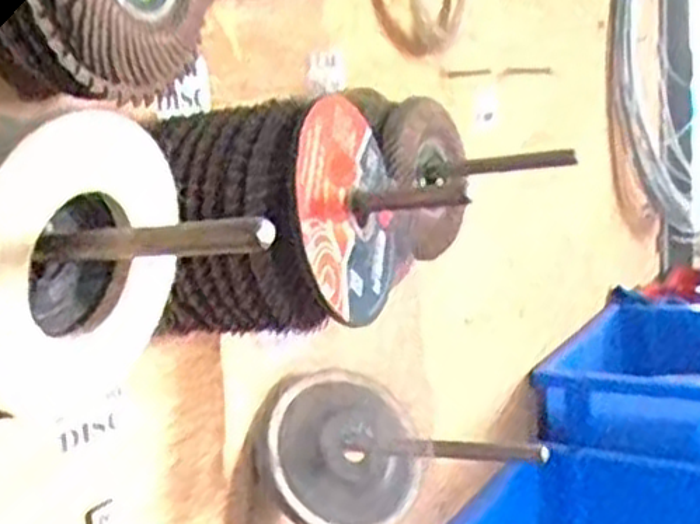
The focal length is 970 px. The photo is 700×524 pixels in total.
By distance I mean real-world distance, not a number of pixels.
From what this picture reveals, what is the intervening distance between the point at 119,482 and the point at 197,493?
0.058 meters

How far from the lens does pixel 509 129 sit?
0.824m

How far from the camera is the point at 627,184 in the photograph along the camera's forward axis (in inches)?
45.88

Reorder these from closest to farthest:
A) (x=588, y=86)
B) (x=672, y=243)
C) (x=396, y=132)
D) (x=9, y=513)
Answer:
1. (x=9, y=513)
2. (x=396, y=132)
3. (x=588, y=86)
4. (x=672, y=243)

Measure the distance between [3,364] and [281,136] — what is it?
15.4cm

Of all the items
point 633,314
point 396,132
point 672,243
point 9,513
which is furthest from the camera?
point 672,243

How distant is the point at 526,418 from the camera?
88.7cm

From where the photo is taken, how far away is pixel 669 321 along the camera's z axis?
1.115m

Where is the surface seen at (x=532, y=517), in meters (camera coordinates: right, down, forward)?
(0.168, 0.235, 0.892)

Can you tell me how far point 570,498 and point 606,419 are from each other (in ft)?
0.265

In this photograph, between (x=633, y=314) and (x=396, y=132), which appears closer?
(x=396, y=132)

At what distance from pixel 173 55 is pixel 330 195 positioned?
3.30 inches

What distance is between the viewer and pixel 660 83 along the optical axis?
3.845 ft

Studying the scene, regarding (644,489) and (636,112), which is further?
(636,112)

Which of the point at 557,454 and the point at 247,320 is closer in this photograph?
the point at 247,320

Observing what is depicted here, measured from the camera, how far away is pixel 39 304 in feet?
1.040

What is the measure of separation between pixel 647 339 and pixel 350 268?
784mm

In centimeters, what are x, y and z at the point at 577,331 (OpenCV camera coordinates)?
(25.3, 7.7, 108.0)

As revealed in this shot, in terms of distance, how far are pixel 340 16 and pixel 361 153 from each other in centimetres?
18.2

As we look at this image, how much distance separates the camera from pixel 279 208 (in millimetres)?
383

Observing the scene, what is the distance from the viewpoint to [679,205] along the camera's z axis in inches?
48.04

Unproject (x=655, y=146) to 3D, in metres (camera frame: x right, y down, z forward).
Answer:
(0.366, -0.139, 1.159)

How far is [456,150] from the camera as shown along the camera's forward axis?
1.842 feet
